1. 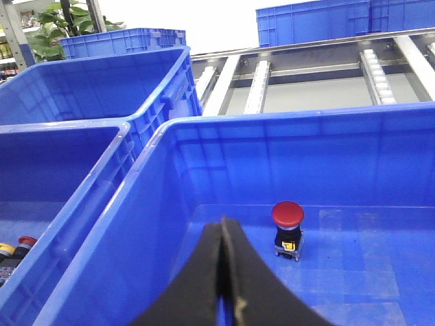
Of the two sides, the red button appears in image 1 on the right.
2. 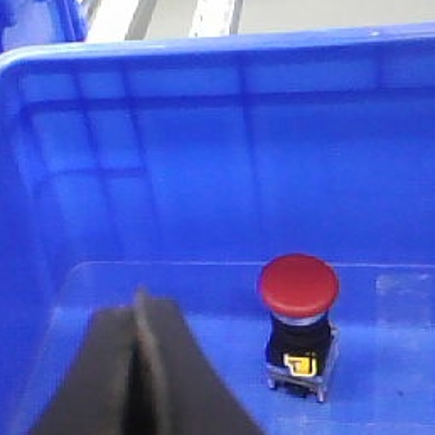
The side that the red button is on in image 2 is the right.
